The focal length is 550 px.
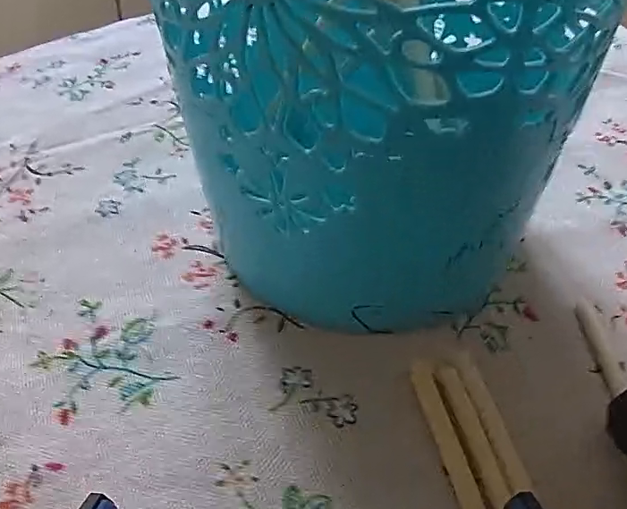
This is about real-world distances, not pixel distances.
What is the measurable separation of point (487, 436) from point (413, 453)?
0.021 metres

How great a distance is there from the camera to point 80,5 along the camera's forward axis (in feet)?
2.979

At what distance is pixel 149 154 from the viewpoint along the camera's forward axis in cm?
21.6

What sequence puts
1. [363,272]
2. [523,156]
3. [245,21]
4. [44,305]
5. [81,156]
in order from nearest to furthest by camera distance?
1. [245,21]
2. [523,156]
3. [363,272]
4. [44,305]
5. [81,156]

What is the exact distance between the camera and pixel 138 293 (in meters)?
0.165

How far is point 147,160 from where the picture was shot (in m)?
0.213

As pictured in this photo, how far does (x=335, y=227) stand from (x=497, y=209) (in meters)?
0.039

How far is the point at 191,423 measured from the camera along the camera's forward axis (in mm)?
135

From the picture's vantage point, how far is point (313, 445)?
13.2 cm

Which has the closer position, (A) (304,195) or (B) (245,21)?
(B) (245,21)

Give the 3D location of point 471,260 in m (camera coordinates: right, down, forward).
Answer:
(0.041, 0.001, 0.139)

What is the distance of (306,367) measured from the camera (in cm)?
14.9

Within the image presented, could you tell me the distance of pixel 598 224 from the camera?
0.194 metres

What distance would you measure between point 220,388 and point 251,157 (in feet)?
0.205

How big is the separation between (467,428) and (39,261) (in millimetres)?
148

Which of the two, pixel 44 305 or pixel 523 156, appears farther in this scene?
pixel 44 305

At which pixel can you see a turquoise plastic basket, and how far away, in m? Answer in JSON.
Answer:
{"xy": [383, 67], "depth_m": 0.092}

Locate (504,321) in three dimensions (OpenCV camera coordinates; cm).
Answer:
(5.9, 1.9, 16.1)
